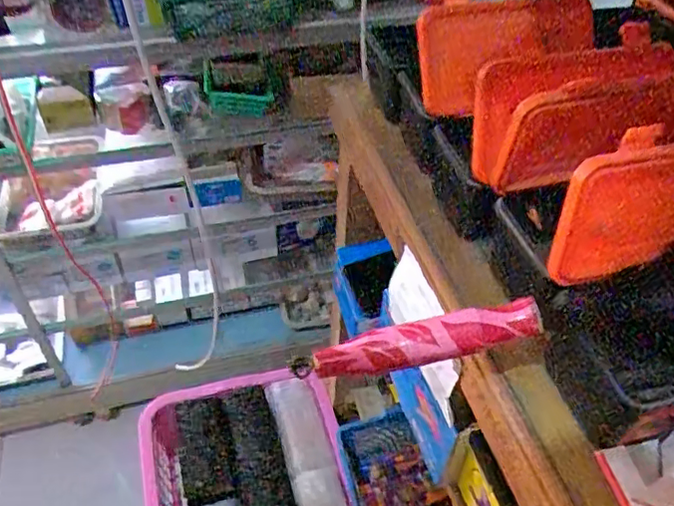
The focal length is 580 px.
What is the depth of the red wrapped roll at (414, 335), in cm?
30.9
